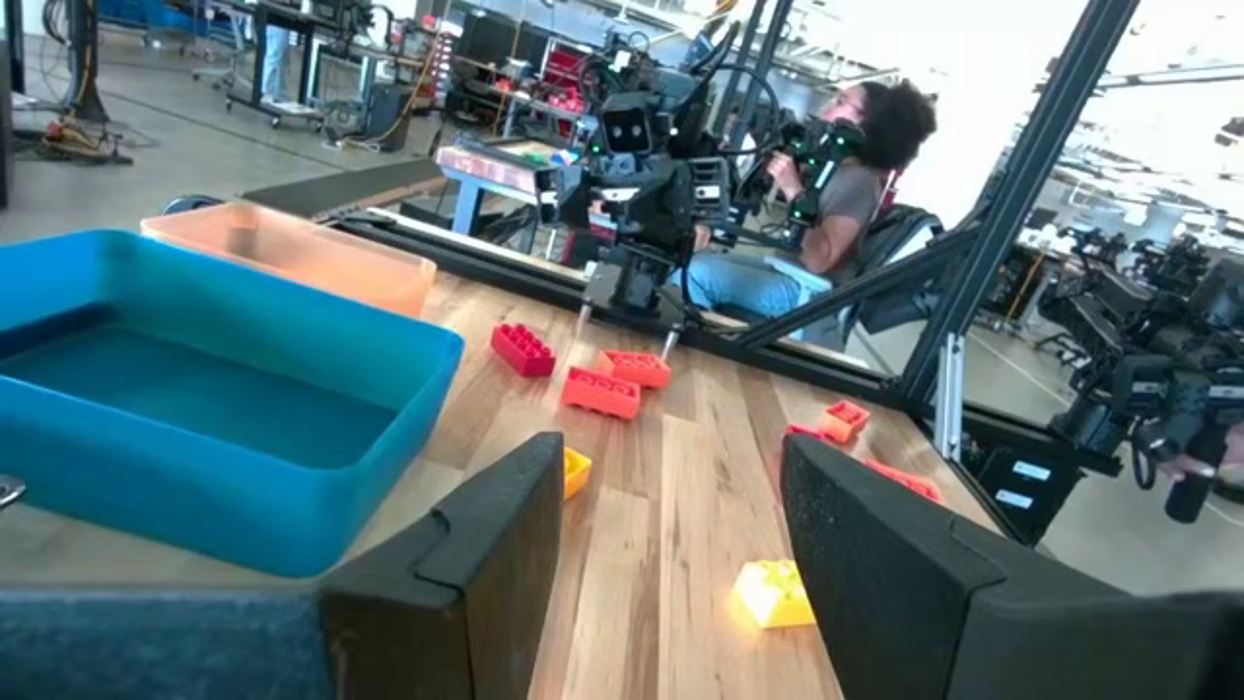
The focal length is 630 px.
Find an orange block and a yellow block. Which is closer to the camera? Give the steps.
Orange block: pixel (642, 368), depth ≈ 59.9 cm
Yellow block: pixel (770, 592), depth ≈ 35.5 cm
Depths: 35.5 < 59.9
Answer: yellow block
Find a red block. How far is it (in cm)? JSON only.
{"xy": [519, 349], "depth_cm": 57.1}
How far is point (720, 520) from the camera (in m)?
0.44
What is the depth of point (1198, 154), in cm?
331.2
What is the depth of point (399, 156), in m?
4.96
